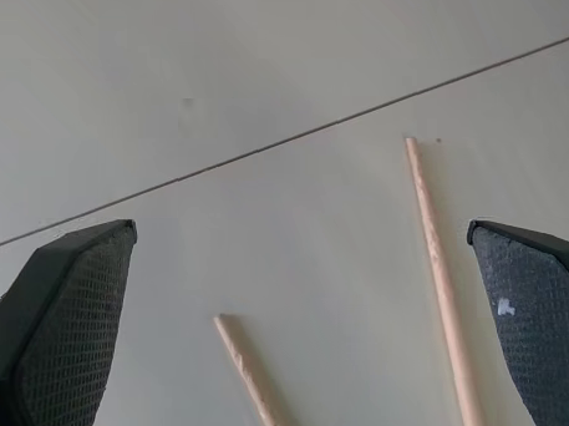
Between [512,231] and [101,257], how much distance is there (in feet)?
0.244

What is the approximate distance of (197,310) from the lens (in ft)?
0.590

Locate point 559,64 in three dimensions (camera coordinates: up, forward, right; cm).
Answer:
(7.3, 24.4, 13.5)

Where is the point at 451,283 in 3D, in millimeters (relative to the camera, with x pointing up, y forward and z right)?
(-27, 195, 65)

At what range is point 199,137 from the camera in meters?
0.210

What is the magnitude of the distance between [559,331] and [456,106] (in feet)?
0.567

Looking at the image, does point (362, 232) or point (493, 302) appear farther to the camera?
point (362, 232)

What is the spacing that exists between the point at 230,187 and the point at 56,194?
0.231ft

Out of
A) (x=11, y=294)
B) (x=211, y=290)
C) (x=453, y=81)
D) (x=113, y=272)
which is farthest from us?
(x=453, y=81)

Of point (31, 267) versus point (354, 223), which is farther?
point (354, 223)

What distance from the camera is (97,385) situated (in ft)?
0.260

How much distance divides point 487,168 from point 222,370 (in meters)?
0.141

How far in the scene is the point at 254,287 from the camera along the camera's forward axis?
186 millimetres

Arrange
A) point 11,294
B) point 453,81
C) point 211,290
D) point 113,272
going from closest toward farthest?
point 11,294
point 113,272
point 211,290
point 453,81

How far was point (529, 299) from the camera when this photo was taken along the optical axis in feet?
0.273

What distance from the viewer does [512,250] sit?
8.8 cm

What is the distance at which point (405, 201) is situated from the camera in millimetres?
208

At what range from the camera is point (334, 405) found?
0.174 meters

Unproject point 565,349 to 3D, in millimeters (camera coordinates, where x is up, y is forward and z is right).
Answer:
(-20, 74, 41)

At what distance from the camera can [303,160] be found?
0.691 ft

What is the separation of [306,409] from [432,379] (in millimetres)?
47

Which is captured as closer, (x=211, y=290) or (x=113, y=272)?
(x=113, y=272)

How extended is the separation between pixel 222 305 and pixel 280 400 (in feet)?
0.128
